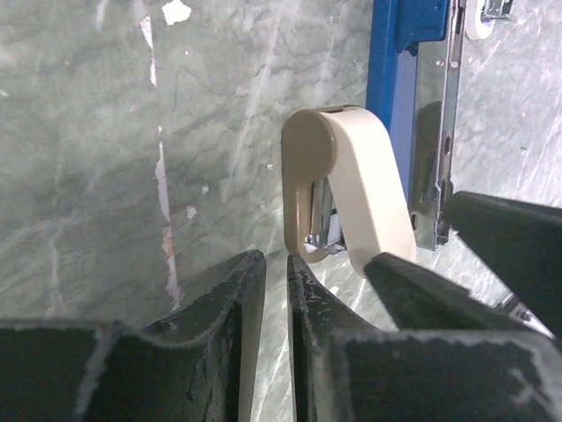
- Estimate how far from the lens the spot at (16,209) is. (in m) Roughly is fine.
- Approx. 0.09 m
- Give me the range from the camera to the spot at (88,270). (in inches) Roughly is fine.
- Approx. 4 in
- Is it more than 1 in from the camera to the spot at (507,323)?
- Yep
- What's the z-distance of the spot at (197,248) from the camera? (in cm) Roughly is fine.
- Approx. 13 cm
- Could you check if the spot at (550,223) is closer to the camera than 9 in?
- Yep
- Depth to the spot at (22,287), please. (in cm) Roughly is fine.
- Approx. 10 cm
